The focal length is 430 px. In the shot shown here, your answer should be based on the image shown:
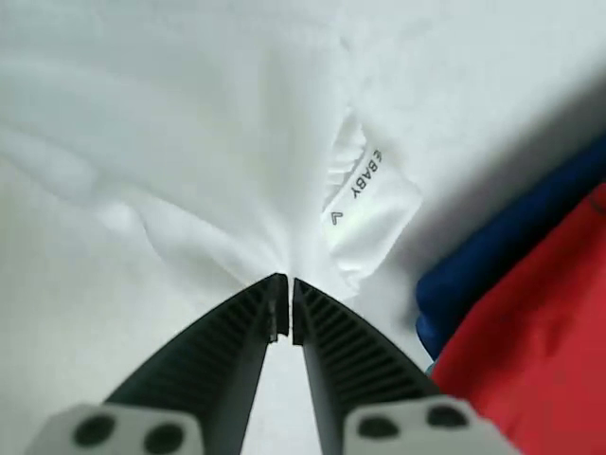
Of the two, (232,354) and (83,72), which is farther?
(83,72)

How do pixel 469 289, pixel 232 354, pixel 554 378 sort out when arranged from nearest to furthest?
pixel 232 354
pixel 554 378
pixel 469 289

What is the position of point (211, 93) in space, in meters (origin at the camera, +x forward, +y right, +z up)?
(0.153, -0.036, 0.048)

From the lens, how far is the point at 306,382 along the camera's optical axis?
19.3cm

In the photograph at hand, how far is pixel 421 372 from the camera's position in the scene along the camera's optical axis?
9.2 centimetres

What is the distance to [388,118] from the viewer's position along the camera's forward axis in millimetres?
159

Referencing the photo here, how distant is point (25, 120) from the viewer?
0.152m

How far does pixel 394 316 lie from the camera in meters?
0.185

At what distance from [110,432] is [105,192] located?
0.366 feet

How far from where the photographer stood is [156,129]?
15.6 centimetres

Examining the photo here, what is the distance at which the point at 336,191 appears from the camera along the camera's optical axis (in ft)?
0.464

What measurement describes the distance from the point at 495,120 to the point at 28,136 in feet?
0.563

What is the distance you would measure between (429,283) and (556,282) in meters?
0.047

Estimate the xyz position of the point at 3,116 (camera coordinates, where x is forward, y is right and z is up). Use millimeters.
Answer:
(151, -110, 40)

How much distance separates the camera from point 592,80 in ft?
0.523

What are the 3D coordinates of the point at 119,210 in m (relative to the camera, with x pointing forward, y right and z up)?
(0.163, -0.073, 0.006)

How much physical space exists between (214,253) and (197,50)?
0.072 meters

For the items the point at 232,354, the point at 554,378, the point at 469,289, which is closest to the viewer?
the point at 232,354

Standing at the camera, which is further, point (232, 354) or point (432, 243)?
point (432, 243)

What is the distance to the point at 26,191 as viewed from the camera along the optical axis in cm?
16.0

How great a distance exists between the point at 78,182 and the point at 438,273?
143mm

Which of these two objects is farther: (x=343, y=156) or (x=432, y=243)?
(x=432, y=243)

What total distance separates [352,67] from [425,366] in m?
0.132
